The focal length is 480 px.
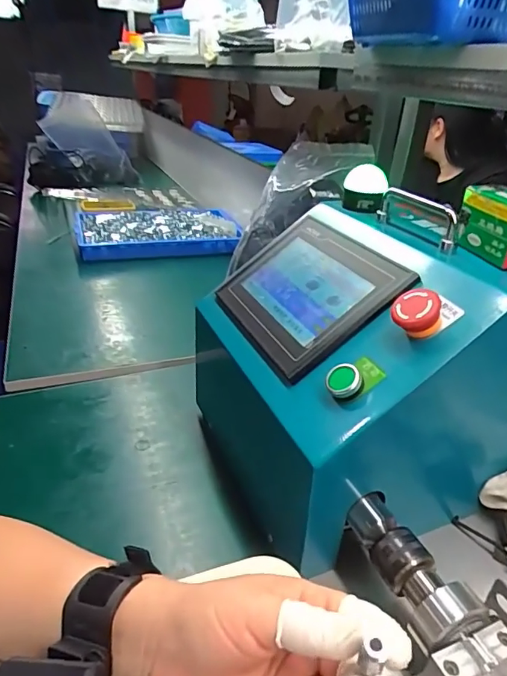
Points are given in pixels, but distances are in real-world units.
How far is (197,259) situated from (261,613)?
1.059 m

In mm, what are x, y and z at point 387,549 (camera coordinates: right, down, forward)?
(103, 163, 370)

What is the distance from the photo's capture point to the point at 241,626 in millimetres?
228

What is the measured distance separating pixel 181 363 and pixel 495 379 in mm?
461

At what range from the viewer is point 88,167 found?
74.70 inches

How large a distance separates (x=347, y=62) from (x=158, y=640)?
73.1 centimetres

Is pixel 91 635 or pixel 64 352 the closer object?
pixel 91 635

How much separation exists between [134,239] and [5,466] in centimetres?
73.0

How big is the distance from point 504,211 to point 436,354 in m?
0.145

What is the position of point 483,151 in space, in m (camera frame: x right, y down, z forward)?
(0.743, -0.602, 1.549)

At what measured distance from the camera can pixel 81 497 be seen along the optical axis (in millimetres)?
535

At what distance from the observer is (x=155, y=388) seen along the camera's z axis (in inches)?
28.22

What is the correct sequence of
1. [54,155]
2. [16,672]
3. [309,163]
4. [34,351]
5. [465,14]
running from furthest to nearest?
[54,155] → [309,163] → [34,351] → [465,14] → [16,672]

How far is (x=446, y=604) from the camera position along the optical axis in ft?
1.058

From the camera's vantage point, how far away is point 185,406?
683 mm

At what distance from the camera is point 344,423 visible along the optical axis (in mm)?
385

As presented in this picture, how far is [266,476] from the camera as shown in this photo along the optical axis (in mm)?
594

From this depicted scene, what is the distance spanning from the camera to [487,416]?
51.7 centimetres

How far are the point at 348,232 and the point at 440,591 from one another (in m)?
0.349

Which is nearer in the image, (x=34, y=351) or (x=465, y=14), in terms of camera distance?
(x=465, y=14)

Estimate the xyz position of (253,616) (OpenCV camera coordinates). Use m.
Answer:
(0.000, 0.133, 0.230)

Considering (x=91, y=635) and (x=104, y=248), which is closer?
(x=91, y=635)

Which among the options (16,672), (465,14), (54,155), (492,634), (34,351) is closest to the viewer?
(16,672)
